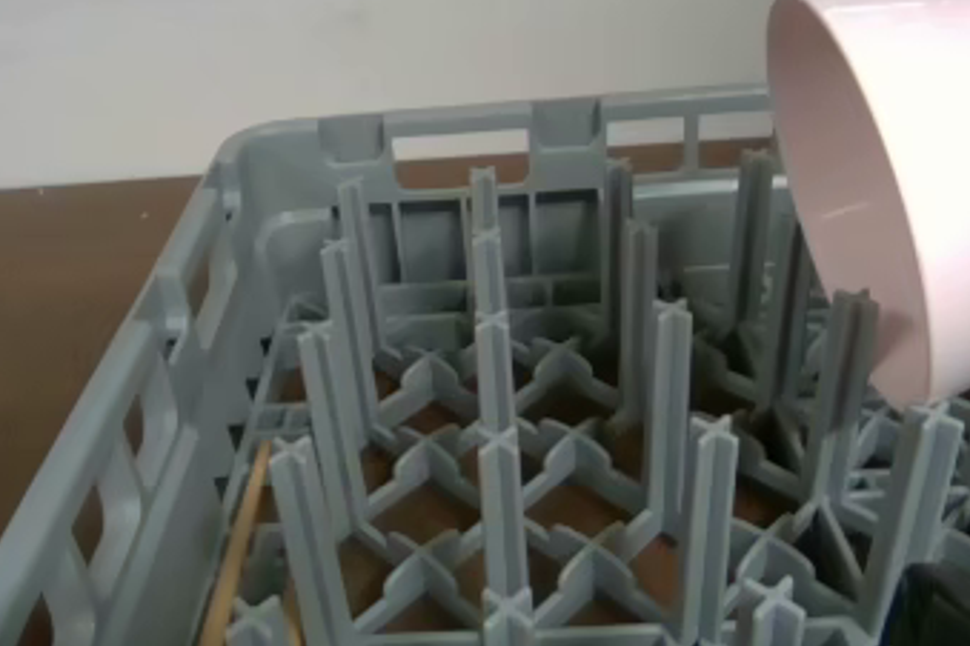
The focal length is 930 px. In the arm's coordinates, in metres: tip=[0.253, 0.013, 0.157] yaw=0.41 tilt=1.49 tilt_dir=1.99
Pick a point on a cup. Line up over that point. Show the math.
Cup: at (942, 158)
Spot straight below the gripper: below the picture
Gap right in the picture ≈ 0.114 m
Gap up in the picture ≈ 0.126 m
Picture right, in the arm's axes = (cos(yaw), sin(yaw)) = (cos(0.41), sin(0.41)) = (0.917, 0.399)
Picture up, in the arm's axes = (-sin(yaw), cos(yaw)) = (-0.399, 0.917)
Move = gap right * picture right + gap up * picture up = 0.114 * (0.917, 0.399) + 0.126 * (-0.399, 0.917) = (0.054, 0.161) m
Target = tip + move = (0.253, 0.013) + (0.054, 0.161) = (0.307, 0.174) m
Distance to move = sqrt(0.054^2 + 0.161^2) = 0.170 m
Lined up to begin with (within 0.02 m)? 0.170 >= 0.02, so no
